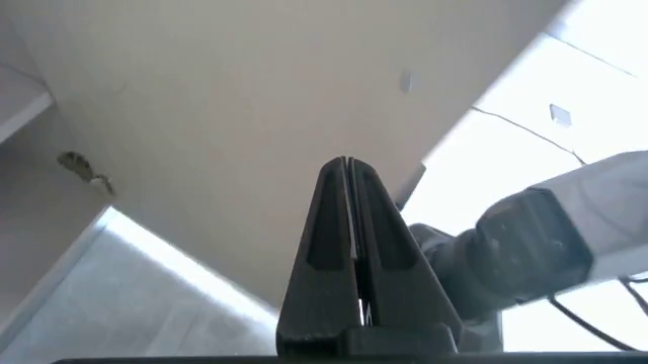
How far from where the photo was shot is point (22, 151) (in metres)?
0.604

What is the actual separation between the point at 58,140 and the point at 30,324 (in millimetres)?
318

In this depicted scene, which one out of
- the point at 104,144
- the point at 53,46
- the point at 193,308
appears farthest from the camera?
the point at 193,308

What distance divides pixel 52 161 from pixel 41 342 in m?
0.314

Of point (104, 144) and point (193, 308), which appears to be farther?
point (193, 308)

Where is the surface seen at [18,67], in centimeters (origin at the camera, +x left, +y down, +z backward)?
(37.9, -14.8, -40.6)

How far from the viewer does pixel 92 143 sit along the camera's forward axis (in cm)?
50.5

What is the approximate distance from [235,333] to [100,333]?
0.238 meters

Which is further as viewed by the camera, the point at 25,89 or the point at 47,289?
the point at 47,289

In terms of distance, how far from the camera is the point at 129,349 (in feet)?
1.944

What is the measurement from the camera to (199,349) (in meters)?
0.637

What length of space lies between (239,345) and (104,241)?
0.339 metres

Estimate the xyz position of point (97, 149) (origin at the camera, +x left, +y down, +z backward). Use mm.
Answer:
(354, -59, -514)

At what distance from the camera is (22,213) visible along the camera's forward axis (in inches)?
21.46

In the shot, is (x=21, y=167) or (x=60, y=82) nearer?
(x=60, y=82)

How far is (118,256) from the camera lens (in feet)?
2.138

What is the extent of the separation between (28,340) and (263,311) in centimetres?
40.2

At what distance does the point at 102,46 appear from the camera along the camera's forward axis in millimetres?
345

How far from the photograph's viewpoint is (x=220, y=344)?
2.128 feet

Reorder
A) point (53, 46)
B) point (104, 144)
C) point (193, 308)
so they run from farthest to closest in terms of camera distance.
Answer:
point (193, 308) → point (104, 144) → point (53, 46)

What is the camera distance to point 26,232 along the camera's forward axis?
53.8cm

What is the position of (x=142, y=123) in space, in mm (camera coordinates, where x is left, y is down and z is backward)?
(232, -80, -420)

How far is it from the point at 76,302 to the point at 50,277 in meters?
0.065
